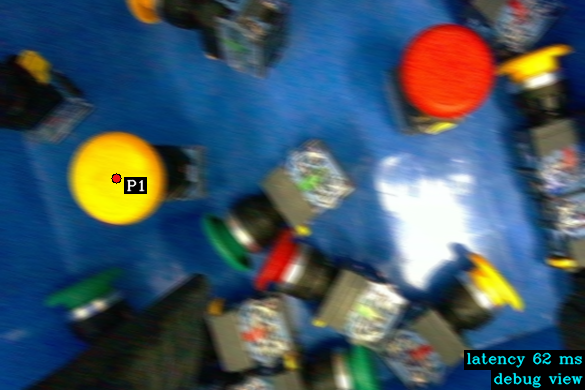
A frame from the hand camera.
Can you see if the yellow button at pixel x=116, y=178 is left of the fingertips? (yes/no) yes
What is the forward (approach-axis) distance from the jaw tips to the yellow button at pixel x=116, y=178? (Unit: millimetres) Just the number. 78
